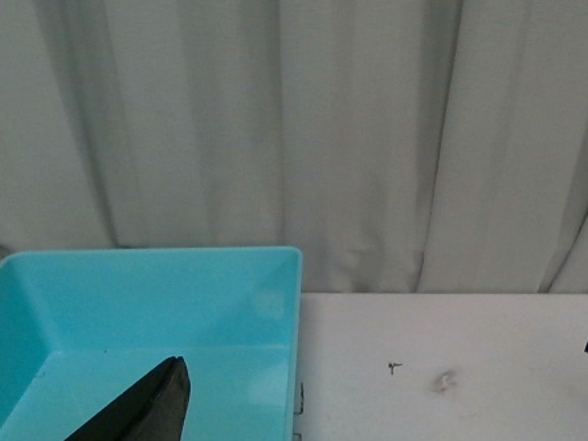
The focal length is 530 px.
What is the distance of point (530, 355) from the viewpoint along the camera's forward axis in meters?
0.46

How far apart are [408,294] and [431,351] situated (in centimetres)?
8.7

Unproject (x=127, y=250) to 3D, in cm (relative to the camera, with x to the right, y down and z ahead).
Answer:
(-13.3, 2.5, 44.0)

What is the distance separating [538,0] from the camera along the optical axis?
371mm

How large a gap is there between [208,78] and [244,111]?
37 mm

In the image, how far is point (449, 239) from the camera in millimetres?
495

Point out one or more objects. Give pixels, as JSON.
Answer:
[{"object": "turquoise bin", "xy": [122, 337]}]

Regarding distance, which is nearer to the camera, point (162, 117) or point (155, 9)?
point (155, 9)

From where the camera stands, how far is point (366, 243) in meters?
0.51

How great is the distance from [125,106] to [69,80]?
0.144ft

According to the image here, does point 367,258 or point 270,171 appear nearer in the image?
point 270,171

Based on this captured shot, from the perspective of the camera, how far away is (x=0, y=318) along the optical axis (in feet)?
1.42

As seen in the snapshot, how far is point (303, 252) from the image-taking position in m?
0.52

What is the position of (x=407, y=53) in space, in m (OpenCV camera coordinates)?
(0.086, -0.126, 0.400)

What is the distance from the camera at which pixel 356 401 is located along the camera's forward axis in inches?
16.68

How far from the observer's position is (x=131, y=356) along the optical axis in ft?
1.58

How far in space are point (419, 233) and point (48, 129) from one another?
33.1 centimetres

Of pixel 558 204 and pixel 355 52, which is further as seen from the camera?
pixel 558 204
